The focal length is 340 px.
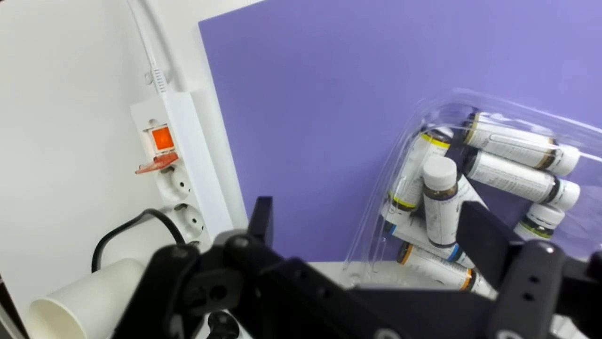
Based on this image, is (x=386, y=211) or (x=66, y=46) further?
(x=66, y=46)

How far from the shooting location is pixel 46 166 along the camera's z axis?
454mm

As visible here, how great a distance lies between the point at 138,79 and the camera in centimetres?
37.3

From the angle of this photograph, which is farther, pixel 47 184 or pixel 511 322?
pixel 47 184

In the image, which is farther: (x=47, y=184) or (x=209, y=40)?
(x=47, y=184)

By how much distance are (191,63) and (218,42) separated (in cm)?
3.9

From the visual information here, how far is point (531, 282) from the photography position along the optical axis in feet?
0.297

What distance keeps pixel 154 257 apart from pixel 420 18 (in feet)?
0.861

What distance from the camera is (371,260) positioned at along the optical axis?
0.343m

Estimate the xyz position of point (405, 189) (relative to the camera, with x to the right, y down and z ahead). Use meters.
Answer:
(0.076, 0.014, 0.257)

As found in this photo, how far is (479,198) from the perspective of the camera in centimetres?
27.6

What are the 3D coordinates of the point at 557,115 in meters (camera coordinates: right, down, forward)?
(0.193, -0.043, 0.263)

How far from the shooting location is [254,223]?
0.429ft

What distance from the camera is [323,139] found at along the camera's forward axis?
32.6 centimetres

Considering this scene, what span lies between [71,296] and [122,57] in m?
0.263

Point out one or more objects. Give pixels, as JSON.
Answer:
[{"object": "bowl", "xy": [378, 221]}]

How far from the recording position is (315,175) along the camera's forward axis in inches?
13.32

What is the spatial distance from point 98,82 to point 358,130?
29.9cm
